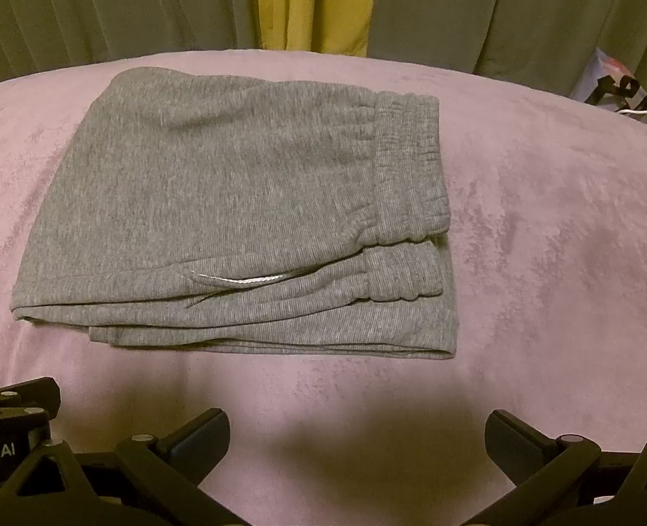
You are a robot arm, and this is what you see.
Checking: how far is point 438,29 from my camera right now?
108.9 cm
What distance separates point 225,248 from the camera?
27.3 cm
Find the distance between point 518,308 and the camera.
31.5 cm
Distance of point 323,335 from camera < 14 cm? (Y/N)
N
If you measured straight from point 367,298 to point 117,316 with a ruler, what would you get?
17.8 cm
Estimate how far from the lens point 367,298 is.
28.6 cm
